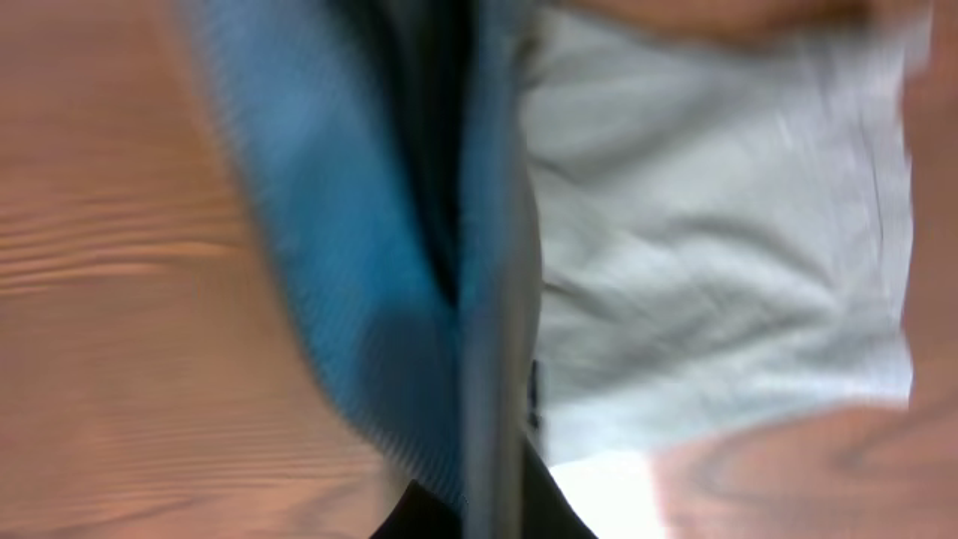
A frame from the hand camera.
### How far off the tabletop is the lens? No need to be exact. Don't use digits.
thirty-one centimetres

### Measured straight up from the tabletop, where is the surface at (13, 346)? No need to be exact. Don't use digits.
zero centimetres

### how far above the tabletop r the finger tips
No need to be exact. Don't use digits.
twenty-three centimetres

